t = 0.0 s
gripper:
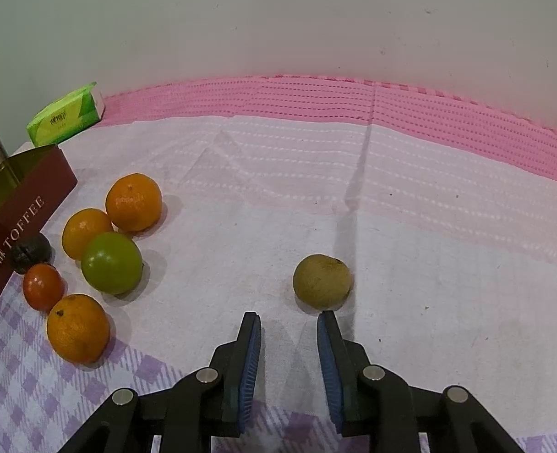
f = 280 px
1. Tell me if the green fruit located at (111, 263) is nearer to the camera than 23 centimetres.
yes
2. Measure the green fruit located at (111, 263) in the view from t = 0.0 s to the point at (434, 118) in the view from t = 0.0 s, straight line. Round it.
about 33 centimetres
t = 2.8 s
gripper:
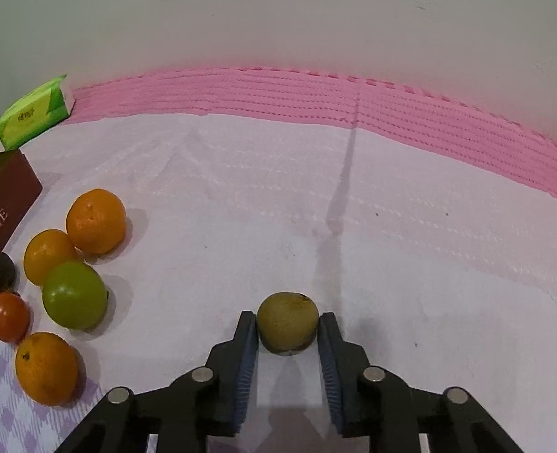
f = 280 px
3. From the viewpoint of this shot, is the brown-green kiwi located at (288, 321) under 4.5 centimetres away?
no
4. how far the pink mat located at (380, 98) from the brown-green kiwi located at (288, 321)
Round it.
about 28 centimetres
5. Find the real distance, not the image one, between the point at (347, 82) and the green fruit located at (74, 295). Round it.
about 35 centimetres
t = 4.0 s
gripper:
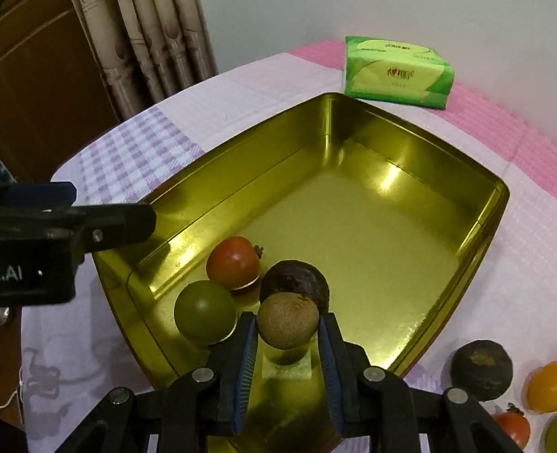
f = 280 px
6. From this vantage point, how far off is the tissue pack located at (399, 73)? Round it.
about 27 centimetres
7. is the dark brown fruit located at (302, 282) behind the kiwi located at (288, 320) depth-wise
yes
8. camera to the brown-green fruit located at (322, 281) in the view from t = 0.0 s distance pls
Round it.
about 12 centimetres
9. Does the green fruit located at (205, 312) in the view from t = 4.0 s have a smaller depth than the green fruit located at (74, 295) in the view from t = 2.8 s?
no
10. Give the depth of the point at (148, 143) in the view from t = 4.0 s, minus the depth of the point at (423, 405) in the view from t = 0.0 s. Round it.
25 centimetres
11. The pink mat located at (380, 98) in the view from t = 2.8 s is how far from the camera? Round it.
about 29 centimetres
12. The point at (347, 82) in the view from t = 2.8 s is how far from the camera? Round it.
about 32 centimetres
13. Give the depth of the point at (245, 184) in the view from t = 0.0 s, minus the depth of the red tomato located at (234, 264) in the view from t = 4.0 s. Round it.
4 centimetres
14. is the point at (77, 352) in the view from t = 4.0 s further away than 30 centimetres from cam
no
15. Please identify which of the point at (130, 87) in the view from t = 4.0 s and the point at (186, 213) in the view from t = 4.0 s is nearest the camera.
the point at (186, 213) in the view from t = 4.0 s
